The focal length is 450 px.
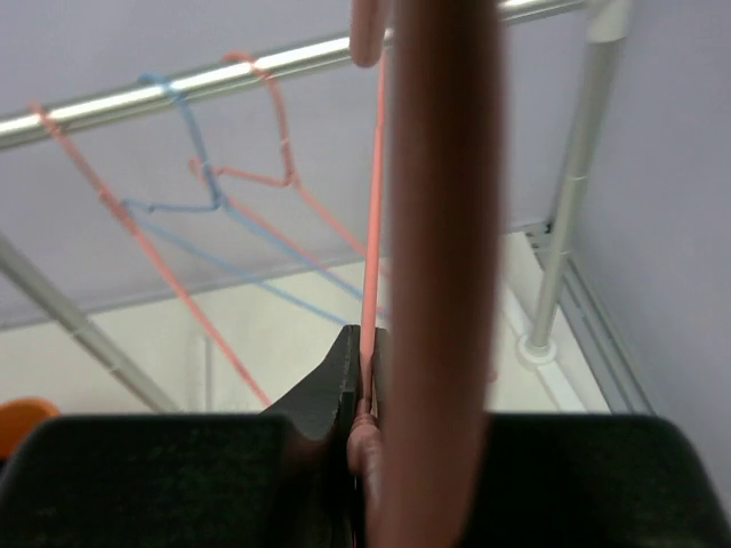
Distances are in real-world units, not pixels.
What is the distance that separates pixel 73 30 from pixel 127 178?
8.42 inches

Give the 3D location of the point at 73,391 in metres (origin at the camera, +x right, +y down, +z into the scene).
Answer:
(-0.512, 0.194, 0.764)

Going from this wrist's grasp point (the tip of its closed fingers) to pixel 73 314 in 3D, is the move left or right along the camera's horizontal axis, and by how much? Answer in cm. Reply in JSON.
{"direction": "left", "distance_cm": 27.6}

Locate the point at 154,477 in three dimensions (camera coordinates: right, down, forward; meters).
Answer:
(-0.015, 0.014, 0.031)

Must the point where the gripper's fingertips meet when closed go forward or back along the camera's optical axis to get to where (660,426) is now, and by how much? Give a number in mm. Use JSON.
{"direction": "back", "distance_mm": 115}

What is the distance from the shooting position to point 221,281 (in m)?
0.878

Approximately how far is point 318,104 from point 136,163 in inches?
11.30

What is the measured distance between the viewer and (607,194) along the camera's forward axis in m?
0.690

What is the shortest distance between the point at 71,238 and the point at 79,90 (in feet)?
0.932

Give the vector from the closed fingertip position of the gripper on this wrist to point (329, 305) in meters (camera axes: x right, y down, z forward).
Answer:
(-0.071, 0.028, 0.658)

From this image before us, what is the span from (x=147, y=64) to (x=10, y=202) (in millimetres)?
338

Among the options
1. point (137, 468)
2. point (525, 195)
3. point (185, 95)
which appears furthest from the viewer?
point (525, 195)

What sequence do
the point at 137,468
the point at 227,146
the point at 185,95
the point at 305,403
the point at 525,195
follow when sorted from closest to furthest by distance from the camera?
the point at 137,468 < the point at 305,403 < the point at 185,95 < the point at 227,146 < the point at 525,195

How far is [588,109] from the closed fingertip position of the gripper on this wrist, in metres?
0.311

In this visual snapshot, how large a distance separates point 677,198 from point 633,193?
95 mm

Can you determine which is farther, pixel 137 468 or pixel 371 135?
pixel 371 135

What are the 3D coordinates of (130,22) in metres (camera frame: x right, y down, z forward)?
(-0.281, -0.301, 0.518)

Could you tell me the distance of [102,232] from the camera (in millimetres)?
749

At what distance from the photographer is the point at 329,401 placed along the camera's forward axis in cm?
8.6

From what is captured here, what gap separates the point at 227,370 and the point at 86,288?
1.146 ft

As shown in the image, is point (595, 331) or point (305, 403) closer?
point (305, 403)

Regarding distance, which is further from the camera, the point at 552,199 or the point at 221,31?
the point at 552,199

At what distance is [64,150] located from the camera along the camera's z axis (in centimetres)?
62.7

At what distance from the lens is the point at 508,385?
668mm

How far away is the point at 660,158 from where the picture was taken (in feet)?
1.788

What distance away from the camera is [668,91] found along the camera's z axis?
51.0 cm

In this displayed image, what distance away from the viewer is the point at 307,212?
0.780 metres
